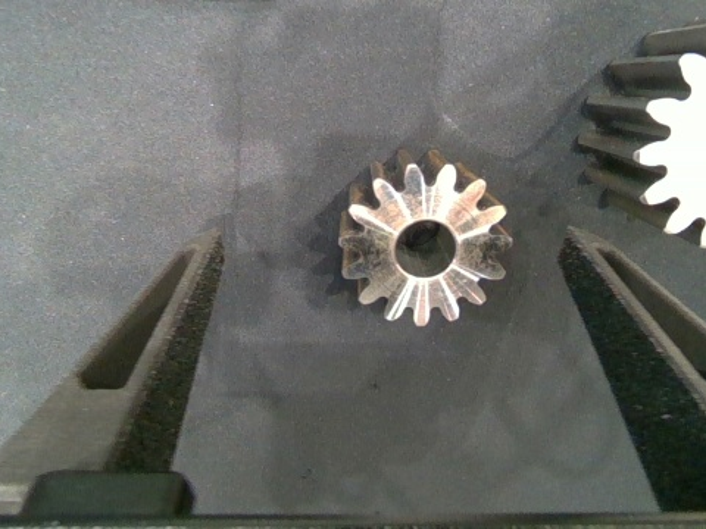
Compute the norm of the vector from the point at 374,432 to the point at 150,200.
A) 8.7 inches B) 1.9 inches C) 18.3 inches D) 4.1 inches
D) 4.1 inches
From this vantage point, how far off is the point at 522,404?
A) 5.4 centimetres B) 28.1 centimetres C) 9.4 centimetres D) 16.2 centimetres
D) 16.2 centimetres
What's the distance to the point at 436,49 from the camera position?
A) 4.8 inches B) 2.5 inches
A) 4.8 inches
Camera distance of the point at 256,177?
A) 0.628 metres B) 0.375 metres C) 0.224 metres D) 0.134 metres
D) 0.134 metres
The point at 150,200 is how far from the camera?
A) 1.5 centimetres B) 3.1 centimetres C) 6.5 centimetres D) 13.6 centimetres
D) 13.6 centimetres
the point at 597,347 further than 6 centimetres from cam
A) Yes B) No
A) Yes
